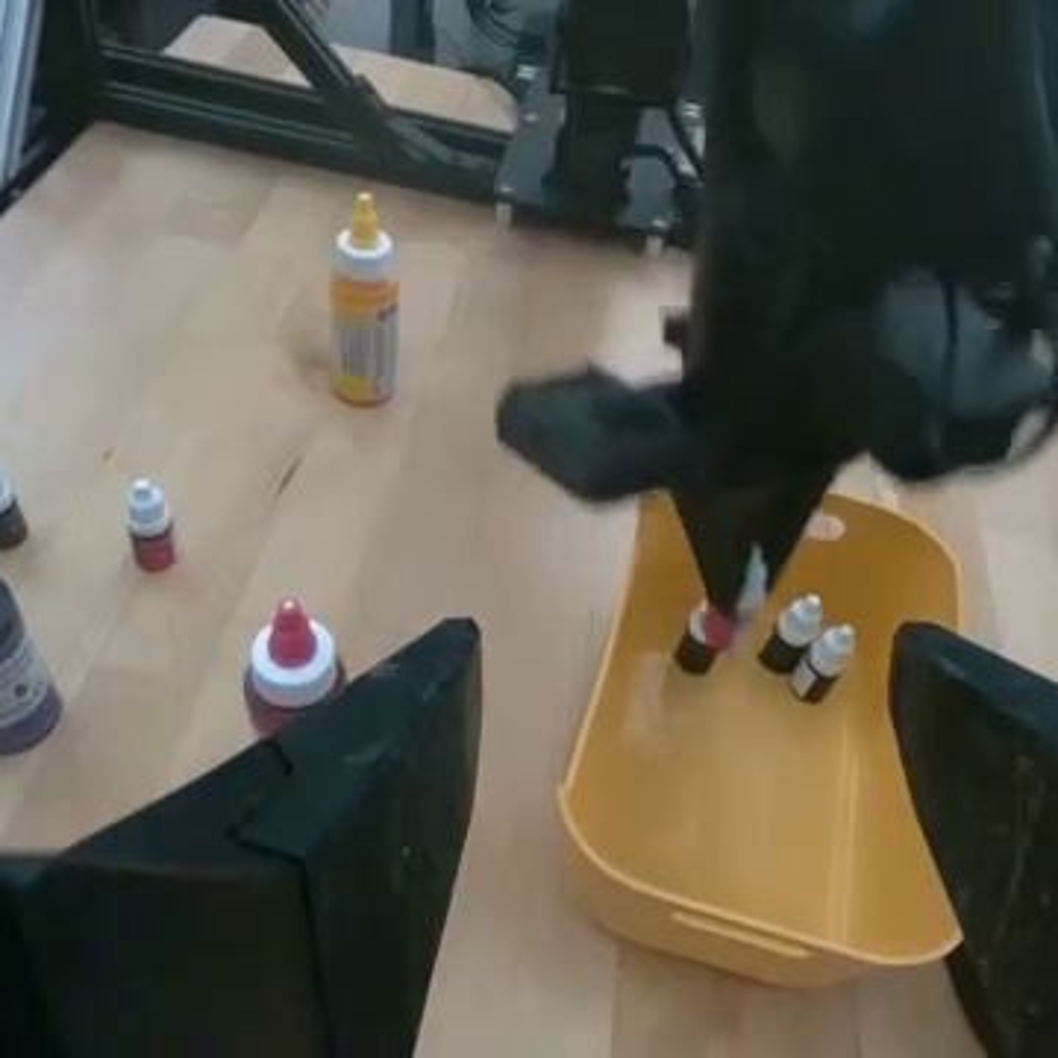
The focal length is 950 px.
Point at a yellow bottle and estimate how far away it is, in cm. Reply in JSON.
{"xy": [362, 298], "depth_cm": 47.9}
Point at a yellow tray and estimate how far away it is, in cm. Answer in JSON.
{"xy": [747, 847], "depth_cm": 39.7}
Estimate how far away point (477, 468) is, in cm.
51.4
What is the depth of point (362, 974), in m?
0.070
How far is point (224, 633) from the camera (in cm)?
42.1
